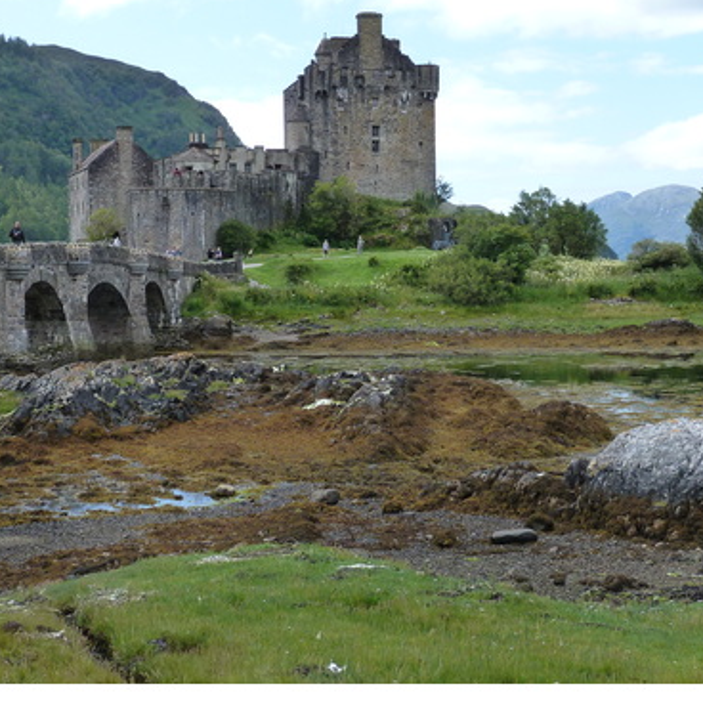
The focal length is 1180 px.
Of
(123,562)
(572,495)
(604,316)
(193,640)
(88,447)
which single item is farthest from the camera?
(604,316)

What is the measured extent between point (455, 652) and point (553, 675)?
0.91m

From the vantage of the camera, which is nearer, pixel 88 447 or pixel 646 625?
pixel 646 625

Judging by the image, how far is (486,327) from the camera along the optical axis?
58746mm

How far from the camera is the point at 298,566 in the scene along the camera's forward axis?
14126 millimetres

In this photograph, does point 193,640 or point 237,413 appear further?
point 237,413

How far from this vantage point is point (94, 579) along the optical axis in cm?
1437

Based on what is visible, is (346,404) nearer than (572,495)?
No

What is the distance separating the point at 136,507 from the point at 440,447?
8.35m

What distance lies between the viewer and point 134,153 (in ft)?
259

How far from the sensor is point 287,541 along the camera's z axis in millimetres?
17634

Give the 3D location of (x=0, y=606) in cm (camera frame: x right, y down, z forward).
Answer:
(-369, 268, 1271)

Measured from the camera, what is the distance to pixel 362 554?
647 inches

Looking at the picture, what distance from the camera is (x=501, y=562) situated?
53.6 ft

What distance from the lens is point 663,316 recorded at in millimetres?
62140

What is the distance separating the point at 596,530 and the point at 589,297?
159 ft

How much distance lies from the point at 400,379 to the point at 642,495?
15.2 m

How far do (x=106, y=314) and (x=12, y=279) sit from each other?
13906 mm

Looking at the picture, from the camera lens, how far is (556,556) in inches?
658

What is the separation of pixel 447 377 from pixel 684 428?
16943 millimetres

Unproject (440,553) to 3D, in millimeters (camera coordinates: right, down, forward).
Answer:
(1279, 2893, 17123)

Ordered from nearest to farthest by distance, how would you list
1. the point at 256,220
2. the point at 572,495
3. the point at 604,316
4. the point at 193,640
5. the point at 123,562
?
the point at 193,640
the point at 123,562
the point at 572,495
the point at 604,316
the point at 256,220

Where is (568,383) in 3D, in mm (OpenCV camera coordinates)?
(7508, 1091, 40891)
